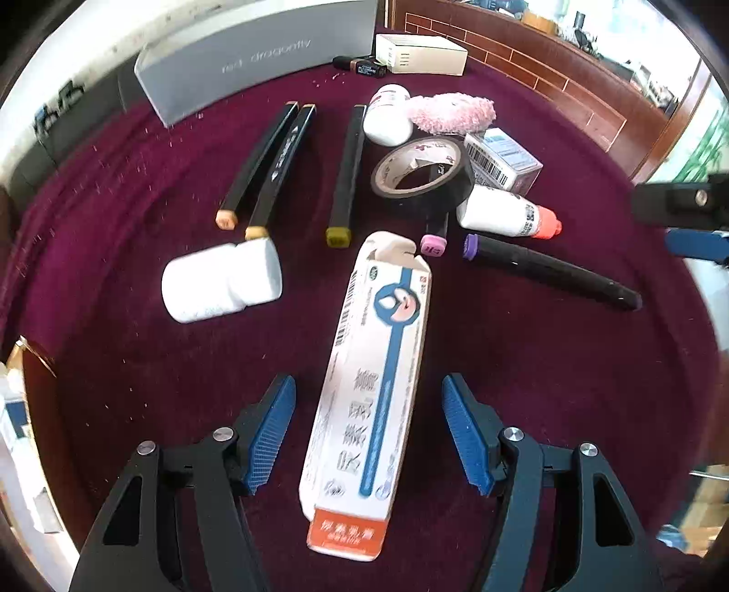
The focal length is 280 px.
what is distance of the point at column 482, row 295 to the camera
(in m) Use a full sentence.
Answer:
The point at column 482, row 295 is at a depth of 0.140 metres.
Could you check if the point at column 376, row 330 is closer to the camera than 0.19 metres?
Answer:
Yes.
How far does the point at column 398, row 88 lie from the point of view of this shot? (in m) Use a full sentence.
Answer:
In camera coordinates, the point at column 398, row 88 has a depth of 0.173 metres.
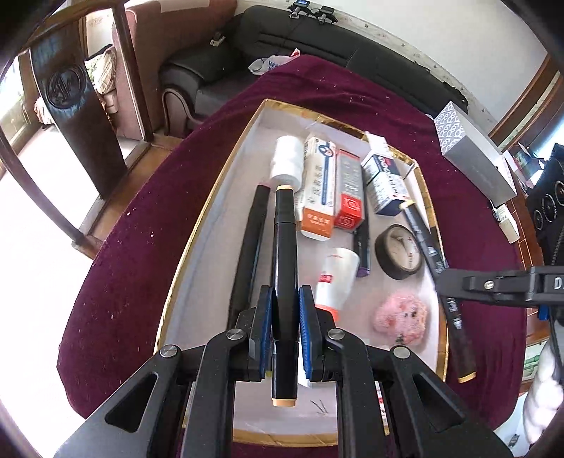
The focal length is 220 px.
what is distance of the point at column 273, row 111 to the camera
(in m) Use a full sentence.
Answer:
The point at column 273, row 111 is at a depth of 0.229 metres.
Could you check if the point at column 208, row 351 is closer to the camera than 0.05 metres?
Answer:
No.
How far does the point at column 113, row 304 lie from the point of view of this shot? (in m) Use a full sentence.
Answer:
In camera coordinates, the point at column 113, row 304 has a depth of 0.118 metres.
